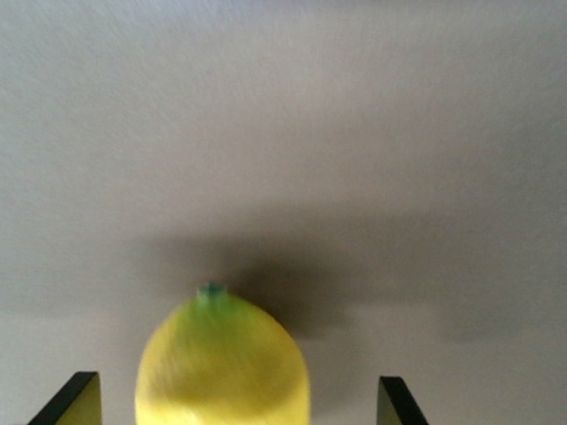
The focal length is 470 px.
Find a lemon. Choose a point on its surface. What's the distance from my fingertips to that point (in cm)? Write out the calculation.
Where the fingertips would meet: pixel (240, 399), depth: about 16.4 cm
Lemon: pixel (221, 404), depth: about 13.9 cm
Ahead = object depth - fingertip depth = 13.9 - 16.4 = -2.5 cm
Right of the fingertips: about -0.4 cm
Down from the fingertips: about -0.8 cm
Total distance = sqrt(ahead^2 + right^2 + down^2) = sqrt((-2.5)^2 + (-0.4)^2 + (-0.8)^2) = 2.7 cm
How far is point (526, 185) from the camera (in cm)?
14.5
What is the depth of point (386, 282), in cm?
17.0
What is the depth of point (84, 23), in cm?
13.7
